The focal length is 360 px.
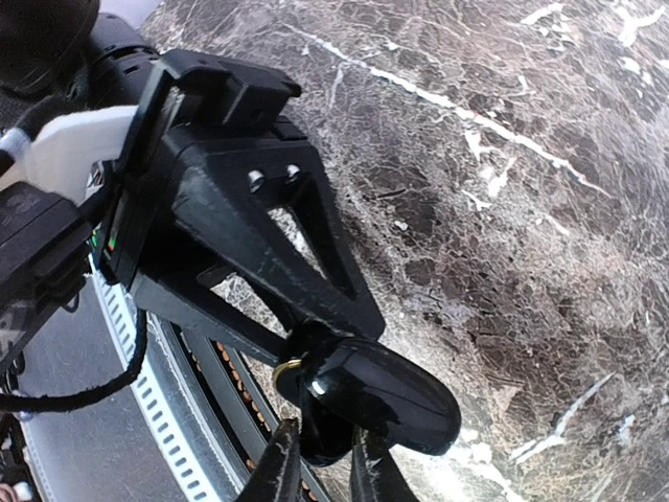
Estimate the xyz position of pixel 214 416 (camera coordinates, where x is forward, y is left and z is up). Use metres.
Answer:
(0.237, 0.081, -0.121)

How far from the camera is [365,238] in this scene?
211mm

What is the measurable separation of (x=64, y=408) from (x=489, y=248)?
0.22 meters

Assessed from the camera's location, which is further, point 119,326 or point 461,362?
point 119,326

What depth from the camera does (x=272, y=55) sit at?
26.7 centimetres

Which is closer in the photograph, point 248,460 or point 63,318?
point 248,460

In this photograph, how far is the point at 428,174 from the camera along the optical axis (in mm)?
201

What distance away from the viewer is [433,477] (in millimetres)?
171

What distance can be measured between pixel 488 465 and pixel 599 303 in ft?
0.35

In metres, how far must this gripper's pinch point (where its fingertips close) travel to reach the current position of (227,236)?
0.06

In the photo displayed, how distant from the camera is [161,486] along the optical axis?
0.812 feet

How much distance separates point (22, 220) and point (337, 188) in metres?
0.18

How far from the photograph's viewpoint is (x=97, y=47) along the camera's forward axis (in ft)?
0.40

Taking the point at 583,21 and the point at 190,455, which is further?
the point at 190,455

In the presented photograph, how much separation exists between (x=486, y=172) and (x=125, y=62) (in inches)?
7.49

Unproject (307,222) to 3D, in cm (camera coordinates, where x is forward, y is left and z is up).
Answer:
(12.9, 0.6, 1.1)

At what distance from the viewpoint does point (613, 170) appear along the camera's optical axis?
15.4 centimetres

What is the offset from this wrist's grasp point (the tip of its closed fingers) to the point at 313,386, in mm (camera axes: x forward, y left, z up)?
(-8, 3, 18)

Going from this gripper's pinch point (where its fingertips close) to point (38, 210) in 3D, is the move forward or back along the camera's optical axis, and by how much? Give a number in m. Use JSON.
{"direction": "back", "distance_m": 0.029}

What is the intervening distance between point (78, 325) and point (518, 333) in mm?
404

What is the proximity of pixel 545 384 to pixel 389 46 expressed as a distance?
0.777ft

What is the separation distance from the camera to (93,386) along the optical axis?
11.85 inches

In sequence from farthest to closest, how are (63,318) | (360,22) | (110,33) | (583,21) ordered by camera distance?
1. (63,318)
2. (360,22)
3. (583,21)
4. (110,33)

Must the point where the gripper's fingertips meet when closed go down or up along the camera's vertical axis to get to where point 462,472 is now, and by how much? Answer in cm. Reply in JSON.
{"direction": "down", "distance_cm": 7.2}

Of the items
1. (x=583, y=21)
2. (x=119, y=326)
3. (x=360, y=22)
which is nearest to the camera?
(x=583, y=21)

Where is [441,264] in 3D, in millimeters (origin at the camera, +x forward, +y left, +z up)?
(190, -64, -7)

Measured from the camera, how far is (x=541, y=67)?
0.582 ft
